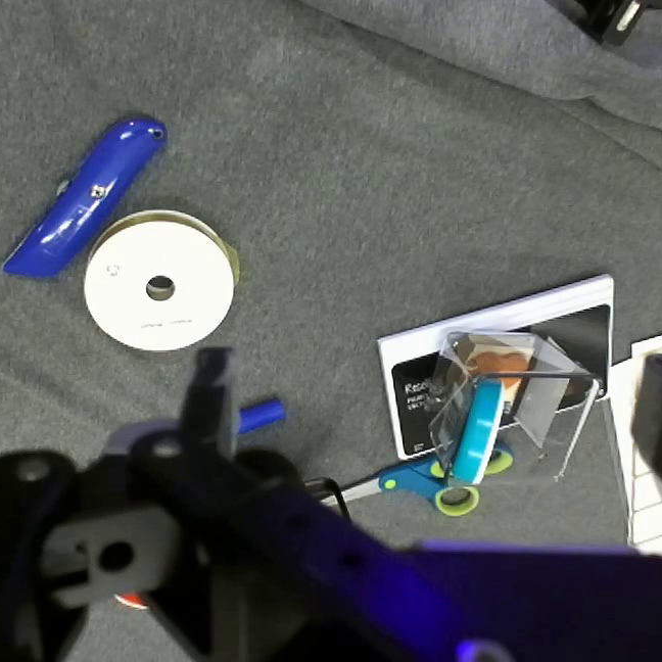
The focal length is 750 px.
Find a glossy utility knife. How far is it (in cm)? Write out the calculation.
Pixel: (71, 226)
Edges: (29, 276), (150, 119)
Span in pixels = √((150 − 29)² + (276 − 119)²) = 198 px
Actual span ≈ 13.5 cm
Distance from the camera = focal length × actual span ÷ span in pixels = 750 × 13.5 ÷ 198 = 51.1 cm
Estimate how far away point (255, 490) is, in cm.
9.7
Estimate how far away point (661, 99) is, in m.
0.535
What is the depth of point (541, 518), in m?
0.758
